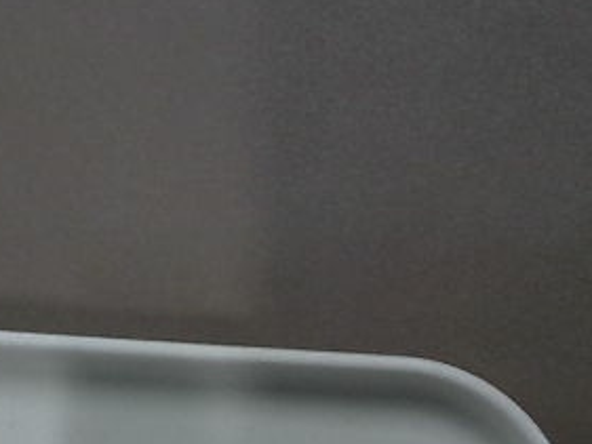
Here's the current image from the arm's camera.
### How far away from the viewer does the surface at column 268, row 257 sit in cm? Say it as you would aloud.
Twenty centimetres

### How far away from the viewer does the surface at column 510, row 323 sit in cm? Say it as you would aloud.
Nineteen centimetres

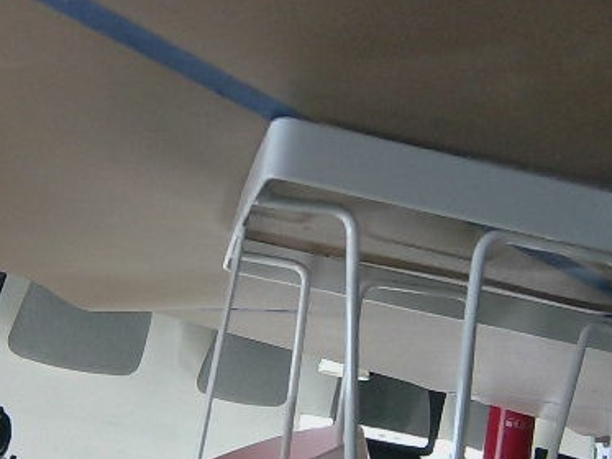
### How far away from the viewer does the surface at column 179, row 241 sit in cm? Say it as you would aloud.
Thirty-two centimetres

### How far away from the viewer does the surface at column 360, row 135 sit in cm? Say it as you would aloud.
Seventeen centimetres

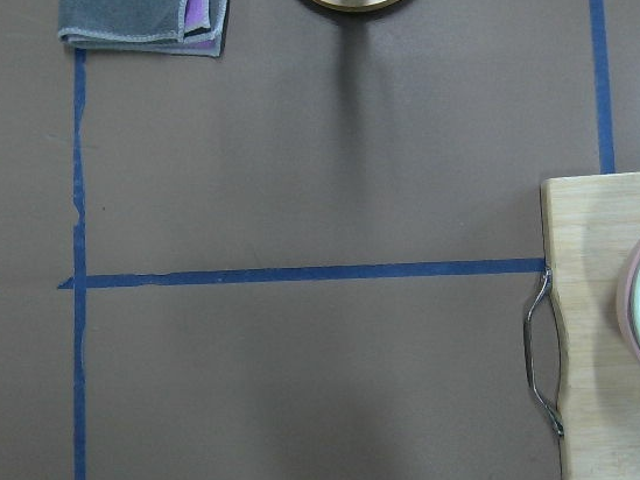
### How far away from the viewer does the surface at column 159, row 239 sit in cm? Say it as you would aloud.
Forty-two centimetres

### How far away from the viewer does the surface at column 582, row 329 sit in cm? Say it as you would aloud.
Thirty-seven centimetres

